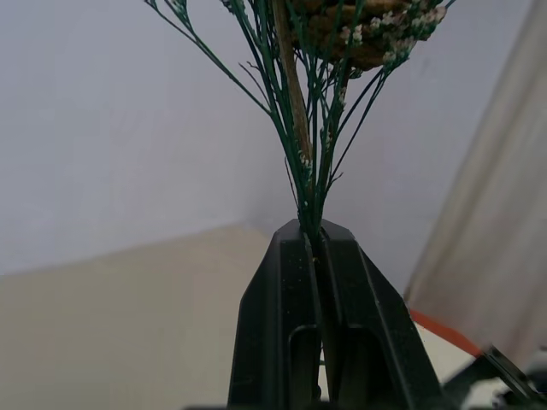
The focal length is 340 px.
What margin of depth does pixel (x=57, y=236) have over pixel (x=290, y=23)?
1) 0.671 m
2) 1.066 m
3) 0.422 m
3)
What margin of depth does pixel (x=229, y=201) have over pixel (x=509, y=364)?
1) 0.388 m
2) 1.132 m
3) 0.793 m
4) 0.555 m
4)
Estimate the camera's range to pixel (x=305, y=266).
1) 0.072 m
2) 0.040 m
1)
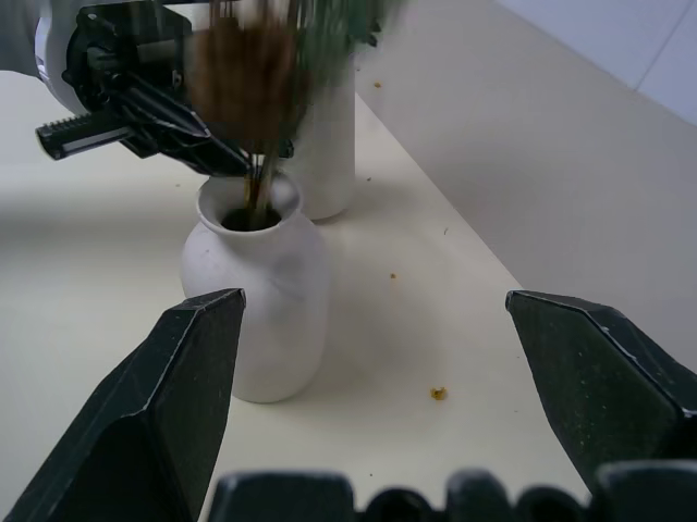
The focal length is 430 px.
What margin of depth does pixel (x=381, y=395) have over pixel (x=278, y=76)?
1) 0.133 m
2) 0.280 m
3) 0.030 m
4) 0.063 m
1)
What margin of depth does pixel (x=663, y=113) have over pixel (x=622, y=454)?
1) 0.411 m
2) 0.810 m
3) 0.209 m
1)
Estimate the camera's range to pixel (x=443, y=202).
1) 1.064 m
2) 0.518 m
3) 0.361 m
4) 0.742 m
3)
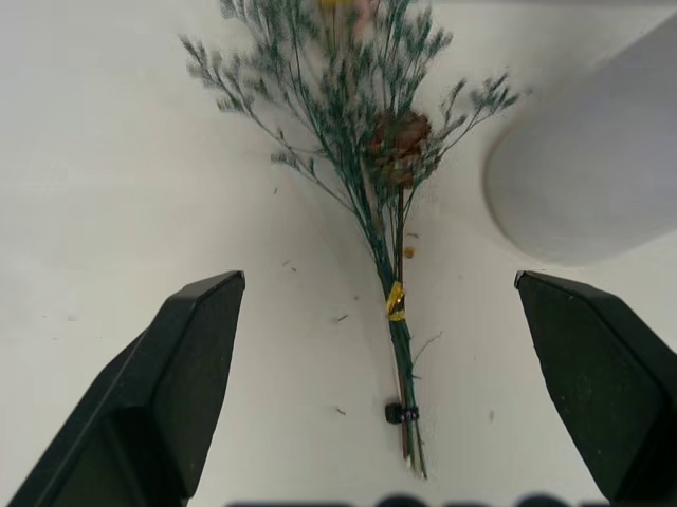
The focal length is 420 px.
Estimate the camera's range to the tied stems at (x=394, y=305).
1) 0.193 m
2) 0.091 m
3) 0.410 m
1)
